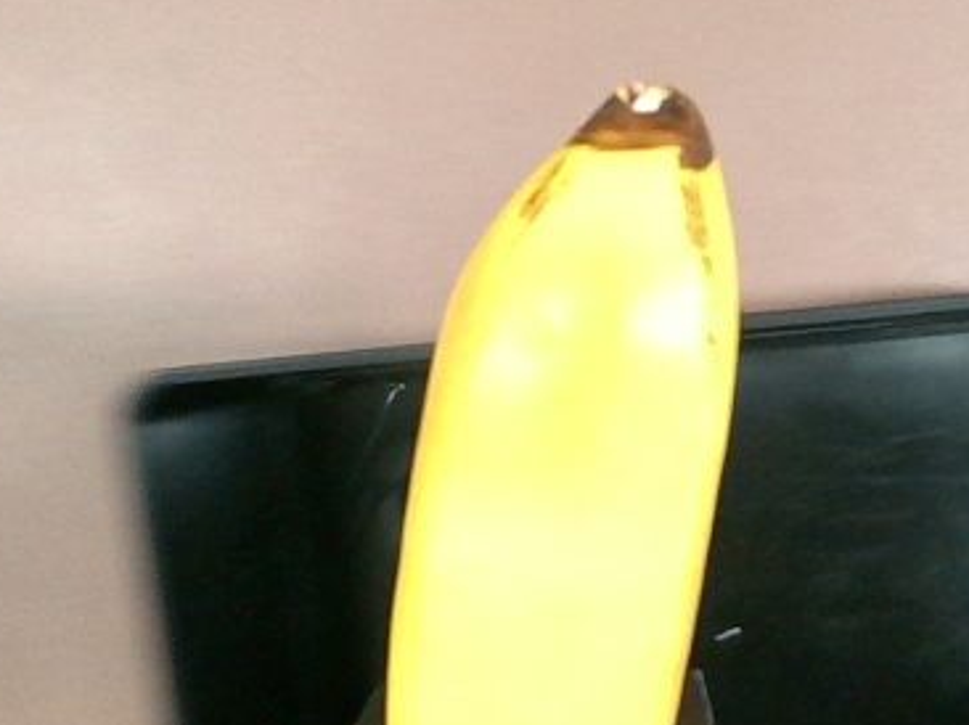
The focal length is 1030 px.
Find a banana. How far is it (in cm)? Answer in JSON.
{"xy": [570, 456], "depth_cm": 11.2}
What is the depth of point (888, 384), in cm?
36.1
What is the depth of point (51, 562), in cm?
36.7
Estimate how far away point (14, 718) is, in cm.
37.1
